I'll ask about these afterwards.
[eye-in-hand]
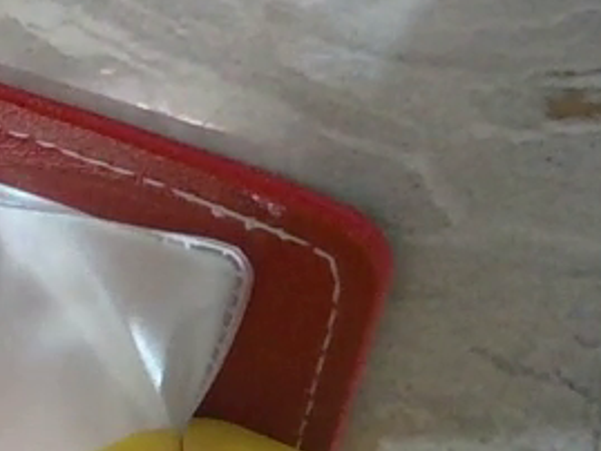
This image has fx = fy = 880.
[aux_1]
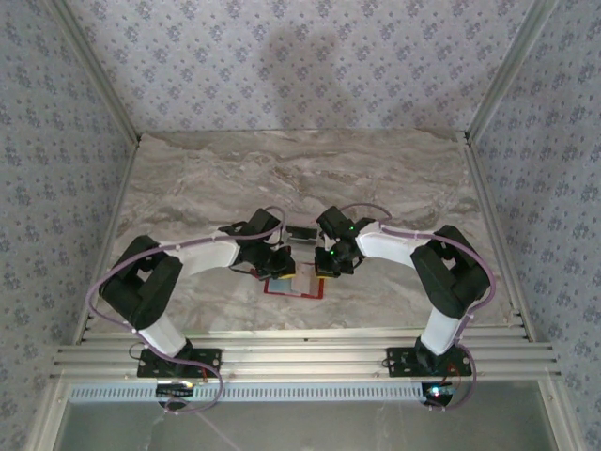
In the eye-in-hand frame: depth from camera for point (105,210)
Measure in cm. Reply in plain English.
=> Depth: 8.3 cm.
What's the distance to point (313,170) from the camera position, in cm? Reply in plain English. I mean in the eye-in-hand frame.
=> 7.9 cm, roughly.
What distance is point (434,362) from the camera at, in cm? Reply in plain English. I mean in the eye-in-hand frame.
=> The depth is 8.6 cm.
